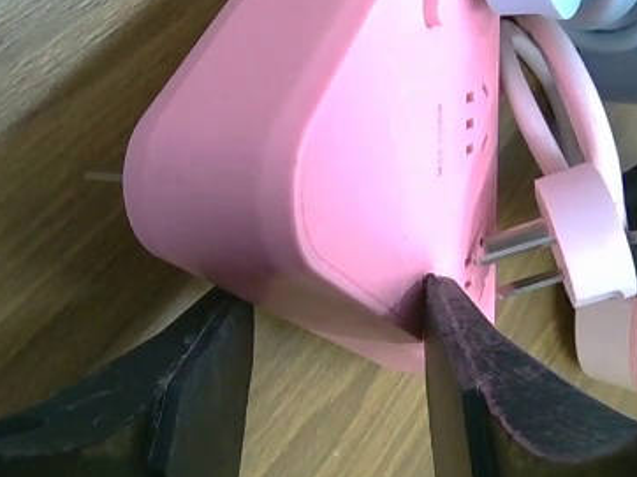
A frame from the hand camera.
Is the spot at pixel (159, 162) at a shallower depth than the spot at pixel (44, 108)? yep
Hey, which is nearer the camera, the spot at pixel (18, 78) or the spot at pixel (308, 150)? the spot at pixel (308, 150)
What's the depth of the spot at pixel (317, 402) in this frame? approx. 0.202 metres
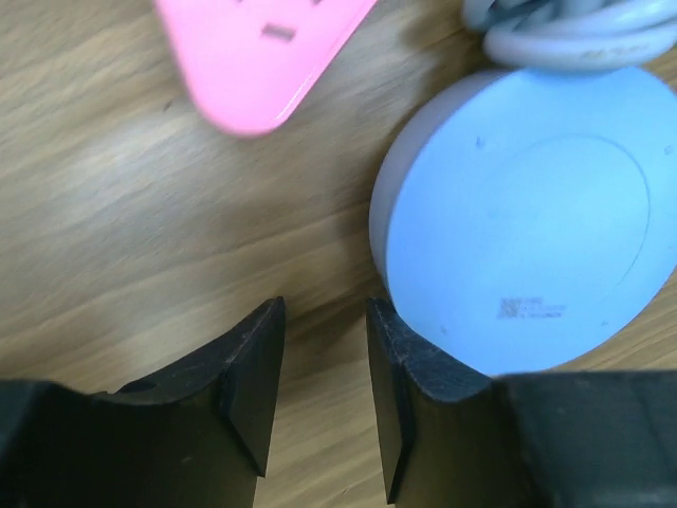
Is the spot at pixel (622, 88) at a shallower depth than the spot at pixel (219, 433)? nope
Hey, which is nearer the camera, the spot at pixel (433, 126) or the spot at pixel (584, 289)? the spot at pixel (433, 126)
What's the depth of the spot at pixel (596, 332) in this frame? approx. 0.139 metres
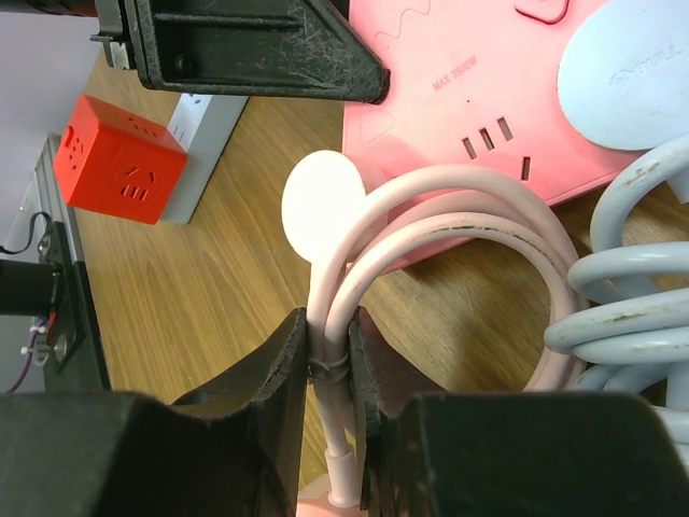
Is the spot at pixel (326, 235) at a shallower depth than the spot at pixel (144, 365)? yep
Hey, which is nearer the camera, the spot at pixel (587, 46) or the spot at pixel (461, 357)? the spot at pixel (587, 46)
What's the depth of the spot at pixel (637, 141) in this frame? approx. 0.109 metres
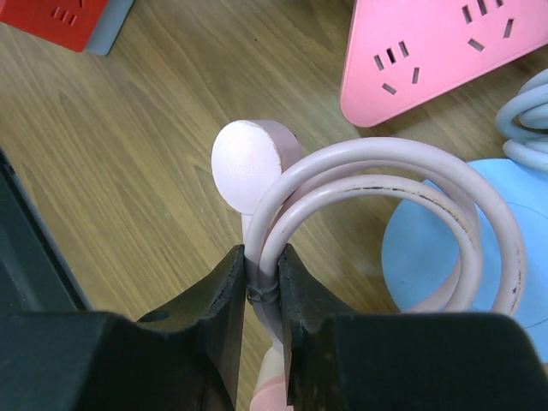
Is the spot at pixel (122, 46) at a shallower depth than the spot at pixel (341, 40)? nope
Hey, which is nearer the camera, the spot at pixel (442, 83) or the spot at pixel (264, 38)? the spot at pixel (442, 83)
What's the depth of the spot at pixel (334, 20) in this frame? approx. 0.213 metres
